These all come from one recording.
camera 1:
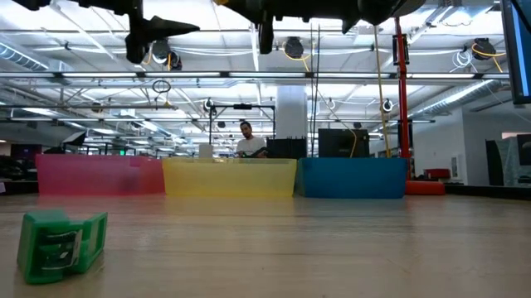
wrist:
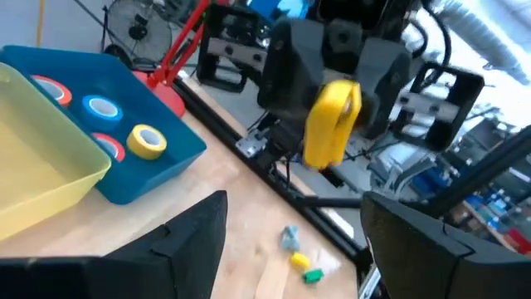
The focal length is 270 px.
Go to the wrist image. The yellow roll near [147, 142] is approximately 60mm in width.
